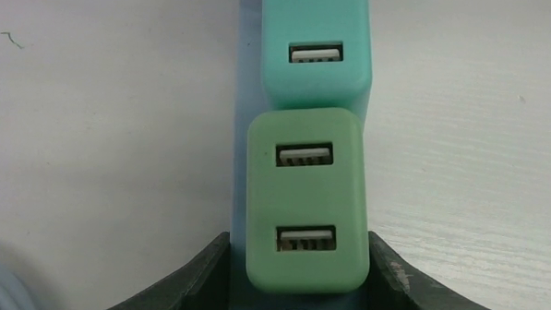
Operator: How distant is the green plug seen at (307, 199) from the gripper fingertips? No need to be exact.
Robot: Around 7cm to the green plug seen at (307, 199).
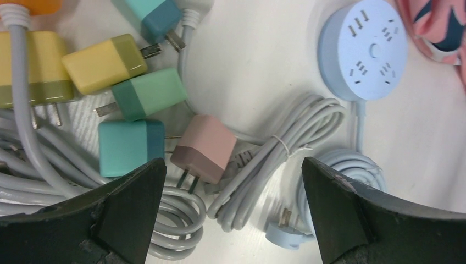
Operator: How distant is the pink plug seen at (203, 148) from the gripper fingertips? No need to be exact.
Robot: Around 4cm to the pink plug seen at (203, 148).
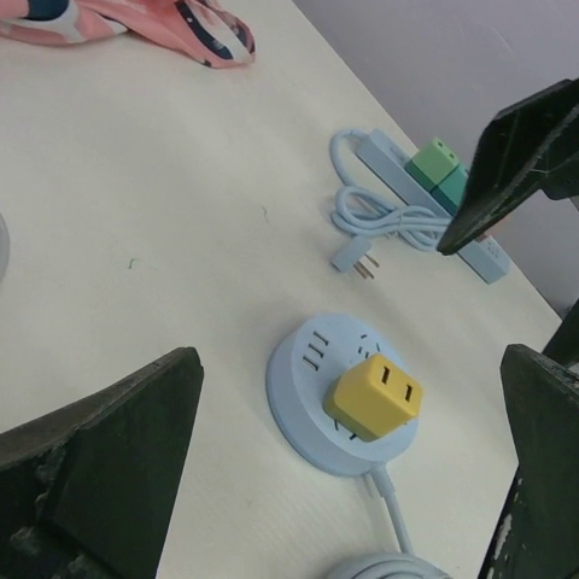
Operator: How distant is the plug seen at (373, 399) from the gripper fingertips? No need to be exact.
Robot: Around 15cm to the plug seen at (373, 399).
